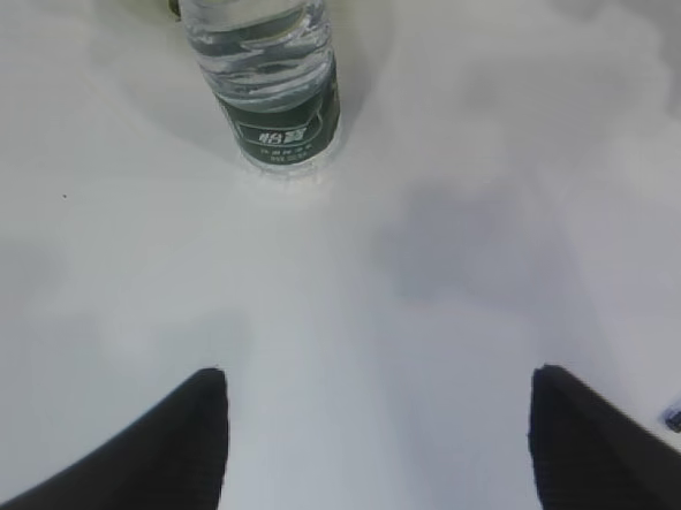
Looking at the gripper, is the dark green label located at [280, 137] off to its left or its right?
Left.

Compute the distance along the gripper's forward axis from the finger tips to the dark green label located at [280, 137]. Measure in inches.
Approx. 7.1 inches.

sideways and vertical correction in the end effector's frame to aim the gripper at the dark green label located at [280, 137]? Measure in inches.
1.9 inches left and 1.1 inches up.

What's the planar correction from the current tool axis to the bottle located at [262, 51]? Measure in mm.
46 millimeters left and 68 millimeters up.

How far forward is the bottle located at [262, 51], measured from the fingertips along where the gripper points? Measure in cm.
Approx. 13.9 centimeters.

